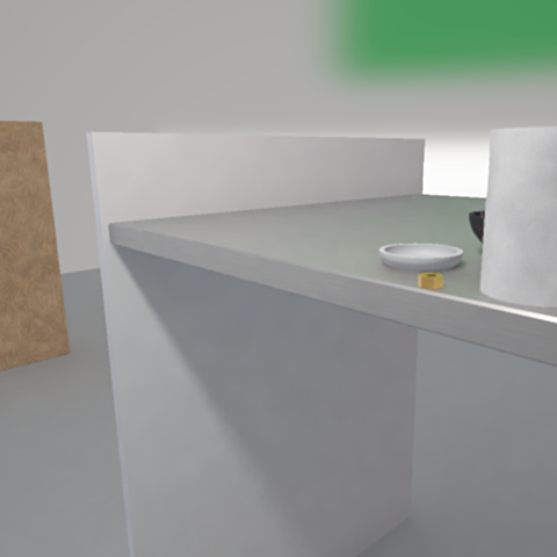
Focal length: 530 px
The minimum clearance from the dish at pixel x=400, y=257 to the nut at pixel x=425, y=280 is 4cm.
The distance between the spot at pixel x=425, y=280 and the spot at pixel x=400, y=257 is 6cm.
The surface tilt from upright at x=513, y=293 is 0 deg.
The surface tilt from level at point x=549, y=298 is 90 deg.
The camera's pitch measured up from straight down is 77 deg.
